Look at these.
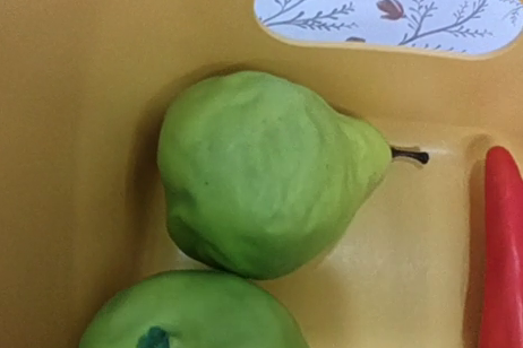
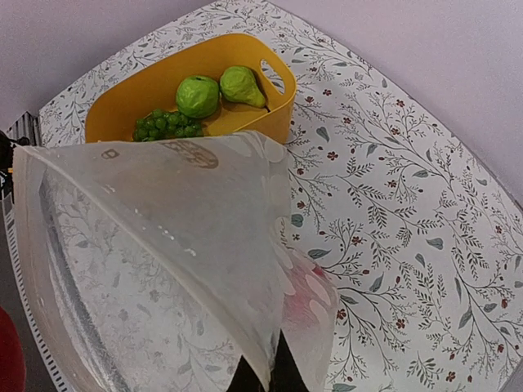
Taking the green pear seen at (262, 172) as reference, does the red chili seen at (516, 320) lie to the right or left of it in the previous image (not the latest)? right
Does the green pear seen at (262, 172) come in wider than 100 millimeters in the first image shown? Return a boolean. False
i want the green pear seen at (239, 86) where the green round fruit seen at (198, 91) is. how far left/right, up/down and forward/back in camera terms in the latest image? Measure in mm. 64 to the left, then 15 down, then 17 back
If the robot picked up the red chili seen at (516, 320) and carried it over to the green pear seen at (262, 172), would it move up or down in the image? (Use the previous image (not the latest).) up
